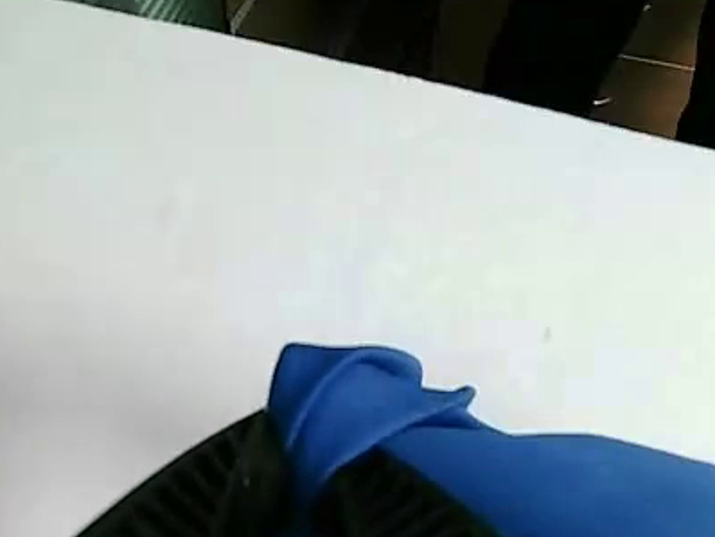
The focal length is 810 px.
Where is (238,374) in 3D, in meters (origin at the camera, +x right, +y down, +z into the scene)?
(-0.064, 0.057, 0.432)

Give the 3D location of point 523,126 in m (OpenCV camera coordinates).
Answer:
(0.114, -0.097, 0.571)

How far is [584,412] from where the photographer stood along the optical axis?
43.5 cm

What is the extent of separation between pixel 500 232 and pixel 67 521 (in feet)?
0.98

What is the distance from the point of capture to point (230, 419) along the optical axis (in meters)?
0.41

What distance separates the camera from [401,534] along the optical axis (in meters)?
0.10

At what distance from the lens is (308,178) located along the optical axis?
52.7cm

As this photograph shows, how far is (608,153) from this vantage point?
56.0cm

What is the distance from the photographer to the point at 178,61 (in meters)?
0.59

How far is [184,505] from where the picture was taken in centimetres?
10.7

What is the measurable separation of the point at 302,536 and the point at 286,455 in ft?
0.04

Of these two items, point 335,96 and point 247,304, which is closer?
point 247,304

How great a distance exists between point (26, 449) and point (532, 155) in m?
0.36

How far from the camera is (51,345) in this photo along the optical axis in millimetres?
433

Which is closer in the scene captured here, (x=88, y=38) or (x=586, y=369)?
(x=586, y=369)

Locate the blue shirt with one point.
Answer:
[354,410]

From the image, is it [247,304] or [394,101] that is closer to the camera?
[247,304]

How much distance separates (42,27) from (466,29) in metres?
1.04
